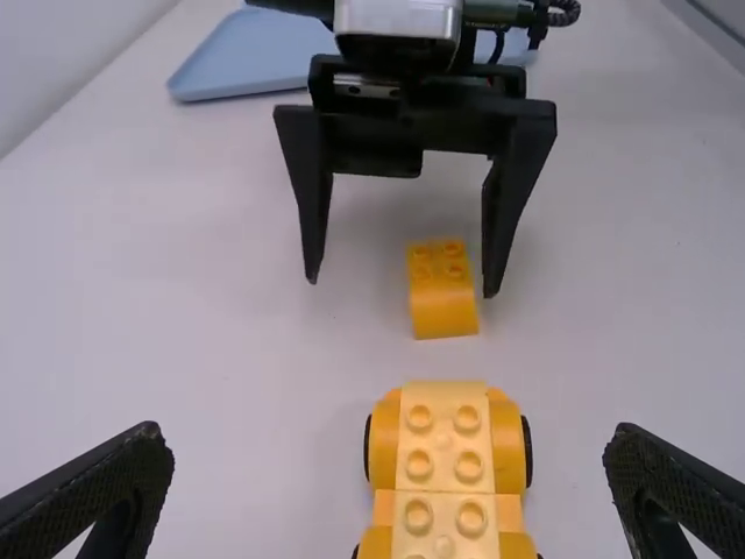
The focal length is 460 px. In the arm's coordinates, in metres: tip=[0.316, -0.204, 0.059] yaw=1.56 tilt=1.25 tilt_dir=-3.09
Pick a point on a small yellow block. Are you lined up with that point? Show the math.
Small yellow block: at (442, 303)
Going straight down, the gripper lands at: (420, 531)
Offset right in the picture ≈ 0.015 m
Offset up in the picture ≈ 0.106 m
Picture right, in the arm's axes = (cos(yaw), sin(yaw)) = (cos(1.56), sin(1.56)) = (0.011, 1.000)
Picture up, in the arm's axes = (-sin(yaw), cos(yaw)) = (-1.000, 0.011)
Move = offset right × picture right + offset up × picture up = 0.015 × (0.011, 1.000) + 0.106 × (-1.000, 0.011) = (-0.106, 0.016) m
Target = tip + move = (0.316, -0.204) + (-0.106, 0.016) = (0.210, -0.188) m
Length of the move = √((-0.106)² + 0.016²) = 0.107 m
Lined up (within 0.02 m)? 0.107 ≥ 0.02, so no
